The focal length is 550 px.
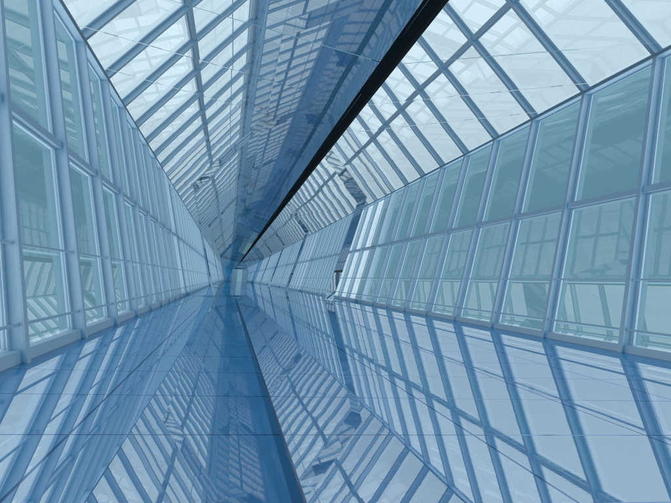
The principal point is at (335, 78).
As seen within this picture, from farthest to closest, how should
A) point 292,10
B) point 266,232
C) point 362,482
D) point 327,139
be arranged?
1. point 266,232
2. point 327,139
3. point 292,10
4. point 362,482

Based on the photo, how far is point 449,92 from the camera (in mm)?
9416

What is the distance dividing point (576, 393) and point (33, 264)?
69.4 ft

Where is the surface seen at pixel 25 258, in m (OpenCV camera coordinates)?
(-11.75, 6.81, 21.01)

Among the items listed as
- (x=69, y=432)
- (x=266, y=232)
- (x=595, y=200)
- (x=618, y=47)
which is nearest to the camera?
(x=69, y=432)

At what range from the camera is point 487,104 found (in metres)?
10.7

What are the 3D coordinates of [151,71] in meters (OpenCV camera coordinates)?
(-3.41, -0.13, 10.31)

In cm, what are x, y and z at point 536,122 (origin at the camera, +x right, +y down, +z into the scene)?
(466, 102, 1287)

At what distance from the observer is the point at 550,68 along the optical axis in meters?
8.95

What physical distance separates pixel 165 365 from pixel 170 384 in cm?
90

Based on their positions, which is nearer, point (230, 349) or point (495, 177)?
point (230, 349)

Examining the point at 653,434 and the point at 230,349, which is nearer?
the point at 653,434

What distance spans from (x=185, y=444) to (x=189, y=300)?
16.4 m

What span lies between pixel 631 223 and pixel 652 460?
4252 cm

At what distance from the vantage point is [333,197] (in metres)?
22.3

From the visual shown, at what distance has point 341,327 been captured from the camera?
946cm

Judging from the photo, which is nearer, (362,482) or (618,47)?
(362,482)

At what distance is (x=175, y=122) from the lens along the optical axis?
13.5 meters

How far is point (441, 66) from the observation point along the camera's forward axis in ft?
26.1

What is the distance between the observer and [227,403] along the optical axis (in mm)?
3419

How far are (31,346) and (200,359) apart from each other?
1.46 m

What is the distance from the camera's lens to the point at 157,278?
13992 mm

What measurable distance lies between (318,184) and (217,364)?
43.0 ft
